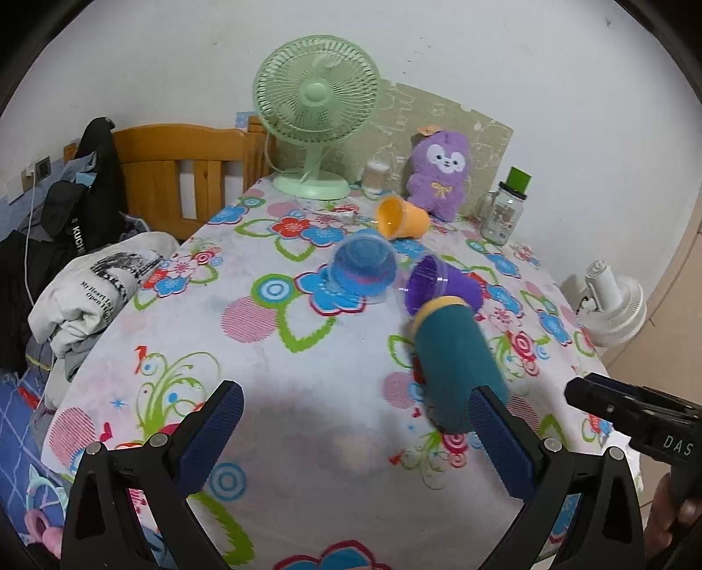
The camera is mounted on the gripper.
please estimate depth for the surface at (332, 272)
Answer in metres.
0.300 m
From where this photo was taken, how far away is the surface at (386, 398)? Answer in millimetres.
218 mm
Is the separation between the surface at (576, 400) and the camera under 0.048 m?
no
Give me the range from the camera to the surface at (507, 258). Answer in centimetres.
51.7 cm
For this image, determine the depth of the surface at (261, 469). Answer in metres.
0.152 m
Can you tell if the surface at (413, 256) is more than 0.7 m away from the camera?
no
